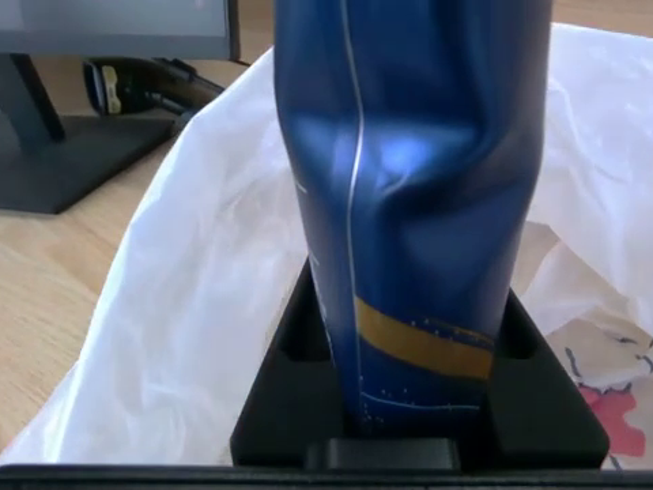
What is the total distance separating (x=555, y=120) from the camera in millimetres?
156

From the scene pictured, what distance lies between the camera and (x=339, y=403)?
2.82 inches

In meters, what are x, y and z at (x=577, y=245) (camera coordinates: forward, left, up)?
(0.183, -0.109, 0.000)

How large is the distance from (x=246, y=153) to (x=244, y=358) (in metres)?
0.078

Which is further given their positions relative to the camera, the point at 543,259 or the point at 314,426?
the point at 543,259

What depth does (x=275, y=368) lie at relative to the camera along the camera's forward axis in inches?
3.09

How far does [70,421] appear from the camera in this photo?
10.3cm

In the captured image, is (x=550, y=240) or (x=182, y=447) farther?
(x=550, y=240)

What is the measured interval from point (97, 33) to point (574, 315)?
1.218ft

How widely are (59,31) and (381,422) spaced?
1.295ft

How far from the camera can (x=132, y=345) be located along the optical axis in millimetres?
122

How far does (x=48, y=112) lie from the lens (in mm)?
443

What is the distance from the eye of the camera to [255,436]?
6.7 centimetres

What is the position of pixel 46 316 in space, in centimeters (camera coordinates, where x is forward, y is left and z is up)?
(26.2, 15.6, -4.0)

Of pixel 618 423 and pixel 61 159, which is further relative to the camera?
pixel 61 159

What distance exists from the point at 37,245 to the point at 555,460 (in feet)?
1.157

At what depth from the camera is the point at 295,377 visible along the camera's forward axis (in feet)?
0.251
